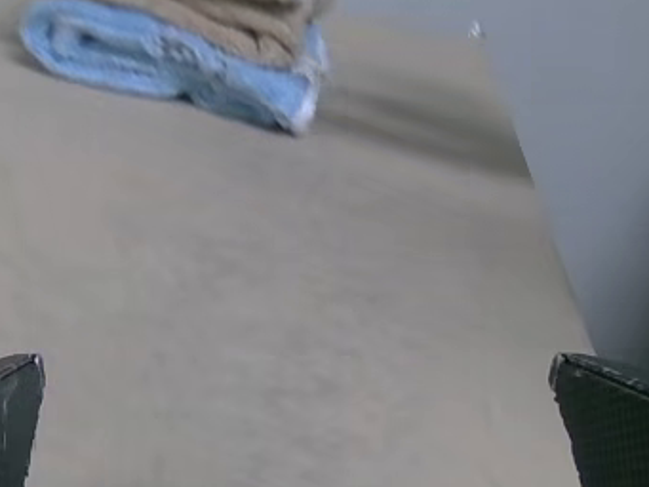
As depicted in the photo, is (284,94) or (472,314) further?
(284,94)

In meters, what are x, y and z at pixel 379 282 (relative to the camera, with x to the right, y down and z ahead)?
(0.020, 0.015, 0.283)

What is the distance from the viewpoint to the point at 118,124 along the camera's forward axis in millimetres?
355

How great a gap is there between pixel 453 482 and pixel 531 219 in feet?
0.64

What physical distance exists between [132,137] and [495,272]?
0.17m

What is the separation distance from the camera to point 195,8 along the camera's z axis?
1.270ft

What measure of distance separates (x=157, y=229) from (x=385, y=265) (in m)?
0.09

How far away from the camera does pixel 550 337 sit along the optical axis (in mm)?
279

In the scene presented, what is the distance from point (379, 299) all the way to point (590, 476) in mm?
179

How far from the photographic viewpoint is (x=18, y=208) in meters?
0.27

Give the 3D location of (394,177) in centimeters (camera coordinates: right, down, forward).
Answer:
(3.3, -3.1, 37.2)

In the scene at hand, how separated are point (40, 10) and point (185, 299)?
0.22m

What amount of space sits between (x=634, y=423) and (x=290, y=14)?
343mm

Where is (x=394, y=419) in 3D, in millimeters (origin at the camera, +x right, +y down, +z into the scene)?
(20, 51, 217)

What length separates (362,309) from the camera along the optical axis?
265mm

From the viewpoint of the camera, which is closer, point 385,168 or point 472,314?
point 472,314

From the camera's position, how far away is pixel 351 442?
0.667ft

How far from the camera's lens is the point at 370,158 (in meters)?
0.39

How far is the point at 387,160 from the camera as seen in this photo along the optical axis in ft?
1.27

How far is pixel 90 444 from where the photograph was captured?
0.585 feet
